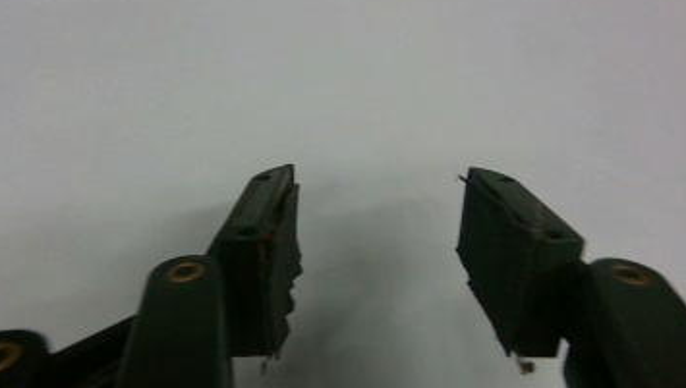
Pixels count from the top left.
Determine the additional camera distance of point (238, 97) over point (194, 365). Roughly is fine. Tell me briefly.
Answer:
That's about 11 cm.
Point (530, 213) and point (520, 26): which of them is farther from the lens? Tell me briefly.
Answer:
I think point (520, 26).
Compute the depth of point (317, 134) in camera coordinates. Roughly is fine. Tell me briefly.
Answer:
Depth: 16 cm.
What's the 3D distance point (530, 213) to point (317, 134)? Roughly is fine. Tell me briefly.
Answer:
9 cm
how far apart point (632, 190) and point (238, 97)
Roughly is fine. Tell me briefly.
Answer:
About 16 cm.
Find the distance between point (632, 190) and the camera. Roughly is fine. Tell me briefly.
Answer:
It's 16 cm away.
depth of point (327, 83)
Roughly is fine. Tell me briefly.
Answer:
Looks like 17 cm.
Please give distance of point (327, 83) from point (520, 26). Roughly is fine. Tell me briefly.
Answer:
Somewhere around 10 cm.
